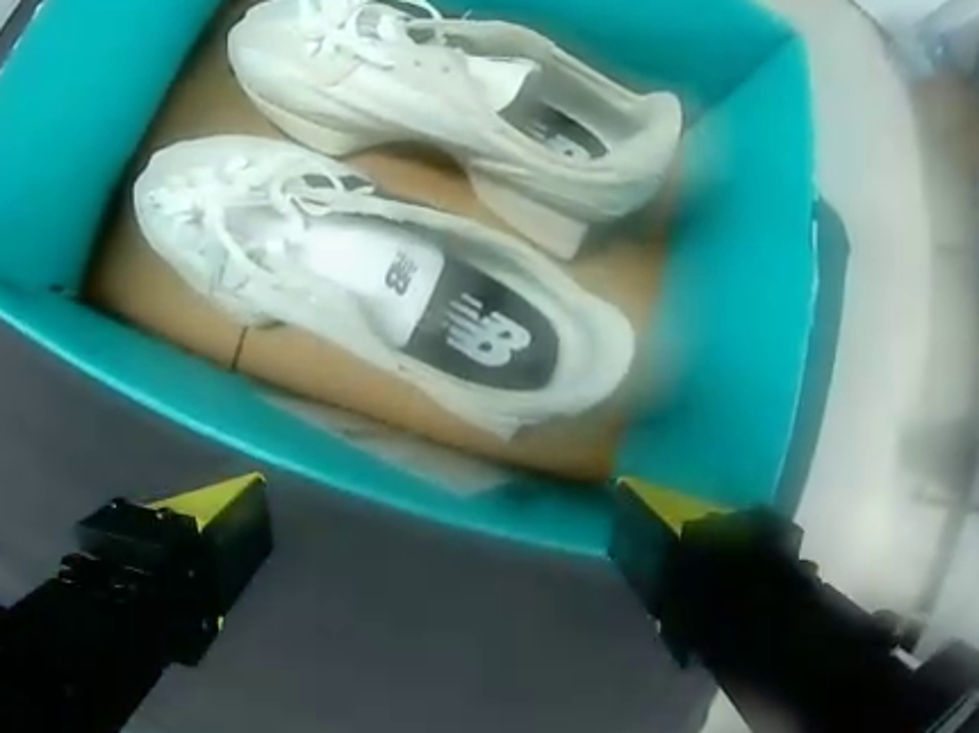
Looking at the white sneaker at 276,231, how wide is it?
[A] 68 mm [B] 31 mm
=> [A]
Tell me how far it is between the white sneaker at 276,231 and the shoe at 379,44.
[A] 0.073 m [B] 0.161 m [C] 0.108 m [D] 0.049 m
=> [C]
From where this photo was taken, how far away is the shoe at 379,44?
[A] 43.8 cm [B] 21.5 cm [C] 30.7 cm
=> [B]
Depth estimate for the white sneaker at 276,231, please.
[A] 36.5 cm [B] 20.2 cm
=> [B]
